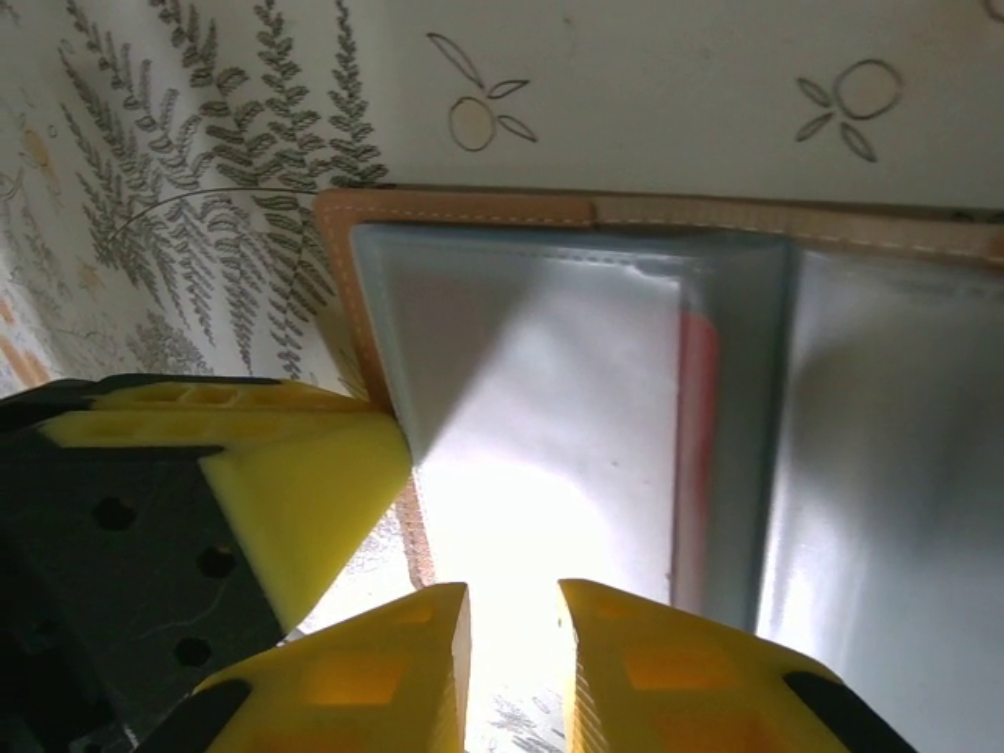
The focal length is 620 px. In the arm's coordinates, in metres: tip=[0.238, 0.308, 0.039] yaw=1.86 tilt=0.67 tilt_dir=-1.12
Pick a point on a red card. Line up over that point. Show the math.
Red card: pixel (700, 377)
Where the gripper would land: (580, 535)
Gap right in the picture ≈ 0.017 m
Gap up in the picture ≈ 0.039 m
Picture right, in the arm's axes = (cos(yaw), sin(yaw)) = (cos(1.86), sin(1.86)) = (-0.285, 0.958)
Picture up, in the arm's axes = (-sin(yaw), cos(yaw)) = (-0.958, -0.285)
Move = gap right * picture right + gap up * picture up = 0.017 * (-0.285, 0.958) + 0.039 * (-0.958, -0.285) = (-0.042, 0.005) m
New position = tip + move = (0.238, 0.308) + (-0.042, 0.005) = (0.196, 0.313) m
Length of the move = sqrt((-0.042)^2 + 0.005^2) = 0.042 m
Lined up before moving (within 0.02 m)? 0.042 >= 0.02, so no
